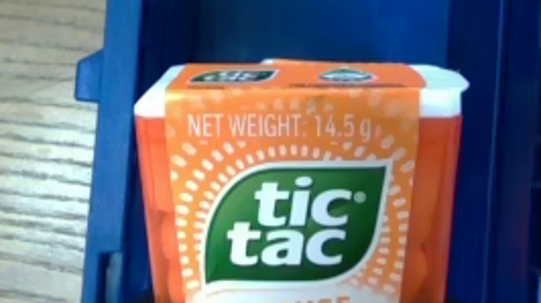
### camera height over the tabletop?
The camera is at 21.2 cm.

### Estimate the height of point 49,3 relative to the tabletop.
Its height is 0.0 cm.

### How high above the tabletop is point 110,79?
Its height is 8.6 cm.

